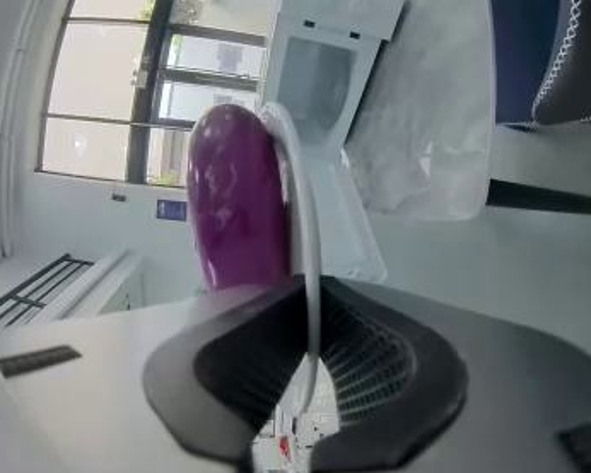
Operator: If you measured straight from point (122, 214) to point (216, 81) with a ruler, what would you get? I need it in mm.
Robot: about 2438 mm
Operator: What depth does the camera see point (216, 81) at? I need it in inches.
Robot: about 130.8 in
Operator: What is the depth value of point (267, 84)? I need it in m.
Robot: about 0.493 m
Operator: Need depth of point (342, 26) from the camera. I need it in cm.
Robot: about 37.9 cm
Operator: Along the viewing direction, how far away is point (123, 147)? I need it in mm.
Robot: about 3405 mm
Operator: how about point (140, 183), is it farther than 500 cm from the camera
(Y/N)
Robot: N
